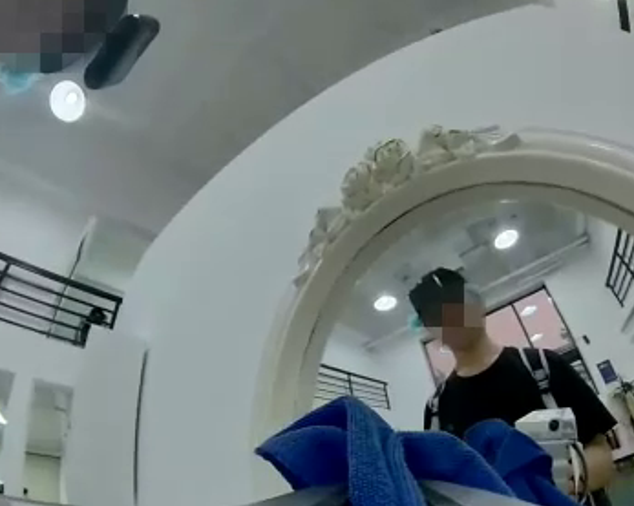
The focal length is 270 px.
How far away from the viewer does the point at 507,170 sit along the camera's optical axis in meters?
0.242

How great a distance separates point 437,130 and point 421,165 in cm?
4.4

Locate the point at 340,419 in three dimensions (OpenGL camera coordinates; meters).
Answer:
(0.007, -0.065, -0.096)

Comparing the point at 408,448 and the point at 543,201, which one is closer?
the point at 408,448

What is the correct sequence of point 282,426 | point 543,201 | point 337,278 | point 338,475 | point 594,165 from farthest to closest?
point 337,278, point 282,426, point 543,201, point 594,165, point 338,475

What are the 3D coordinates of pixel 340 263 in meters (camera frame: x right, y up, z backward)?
(0.029, -0.013, -0.354)

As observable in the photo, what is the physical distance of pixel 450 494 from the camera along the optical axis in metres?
0.059

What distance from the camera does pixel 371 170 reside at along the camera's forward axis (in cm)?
34.0

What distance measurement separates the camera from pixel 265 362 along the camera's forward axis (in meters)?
0.337

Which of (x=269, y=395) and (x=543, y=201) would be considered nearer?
(x=543, y=201)

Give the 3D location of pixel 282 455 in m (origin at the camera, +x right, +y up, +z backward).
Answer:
(-0.017, -0.075, -0.088)

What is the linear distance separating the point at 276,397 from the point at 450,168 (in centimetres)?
32.6

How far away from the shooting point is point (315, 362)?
0.349 meters

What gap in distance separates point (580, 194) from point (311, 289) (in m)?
0.310

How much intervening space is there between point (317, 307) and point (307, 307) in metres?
0.011

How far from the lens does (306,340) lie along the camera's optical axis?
341mm

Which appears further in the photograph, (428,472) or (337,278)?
(337,278)

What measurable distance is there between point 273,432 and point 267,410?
0.089 ft

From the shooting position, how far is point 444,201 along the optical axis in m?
0.314

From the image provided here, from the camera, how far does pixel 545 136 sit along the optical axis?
209mm

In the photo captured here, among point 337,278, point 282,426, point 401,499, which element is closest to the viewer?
point 401,499

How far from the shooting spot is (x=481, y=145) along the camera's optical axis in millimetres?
257
